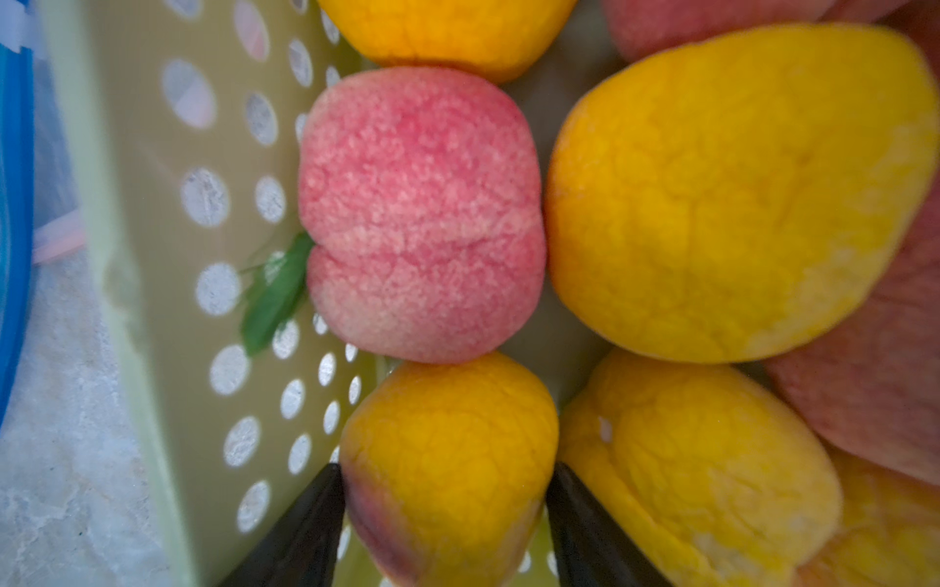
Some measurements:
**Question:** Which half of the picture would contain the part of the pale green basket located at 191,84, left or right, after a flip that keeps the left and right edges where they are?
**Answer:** left

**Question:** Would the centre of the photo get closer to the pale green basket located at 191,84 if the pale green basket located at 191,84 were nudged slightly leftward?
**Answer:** no

